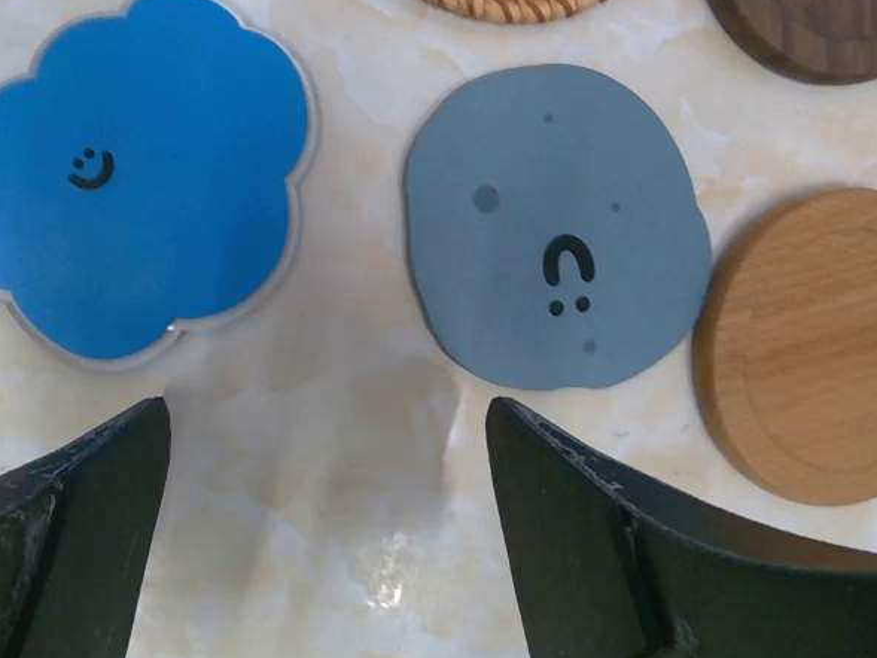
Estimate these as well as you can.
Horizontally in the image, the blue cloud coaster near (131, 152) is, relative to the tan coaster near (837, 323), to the left.
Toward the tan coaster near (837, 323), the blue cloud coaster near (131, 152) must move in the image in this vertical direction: down.
